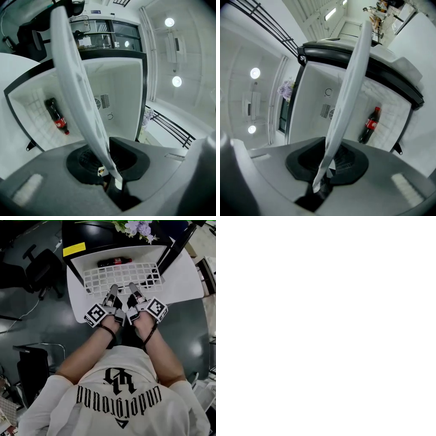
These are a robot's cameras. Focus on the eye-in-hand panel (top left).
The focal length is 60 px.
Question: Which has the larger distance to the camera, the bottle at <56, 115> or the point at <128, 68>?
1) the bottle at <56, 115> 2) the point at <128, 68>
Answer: 1) the bottle at <56, 115>

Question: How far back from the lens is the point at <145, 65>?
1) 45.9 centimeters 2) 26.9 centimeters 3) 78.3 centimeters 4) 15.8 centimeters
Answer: 4) 15.8 centimeters

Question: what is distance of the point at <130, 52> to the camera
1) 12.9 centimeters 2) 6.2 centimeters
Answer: 1) 12.9 centimeters

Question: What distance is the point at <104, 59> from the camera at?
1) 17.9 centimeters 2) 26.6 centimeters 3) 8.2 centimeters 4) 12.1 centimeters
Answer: 4) 12.1 centimeters

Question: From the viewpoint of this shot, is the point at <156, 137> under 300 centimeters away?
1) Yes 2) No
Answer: 1) Yes

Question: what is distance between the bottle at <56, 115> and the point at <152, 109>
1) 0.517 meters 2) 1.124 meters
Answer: 1) 0.517 meters

